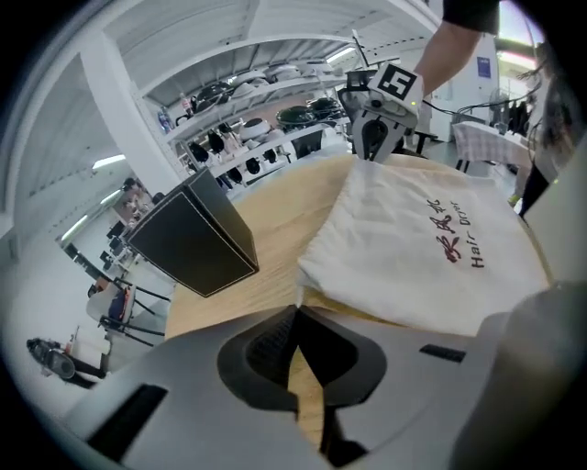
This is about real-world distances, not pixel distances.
[INFO] dist the spot at (359, 284) to the spot at (347, 175): 8.9 inches
[INFO] depth reading for the spot at (392, 230): 5.0 inches
[INFO] camera proximity the spot at (249, 122) vs the spot at (282, 226): The spot at (282, 226)
[INFO] measured depth of the spot at (193, 183): 3.6 inches
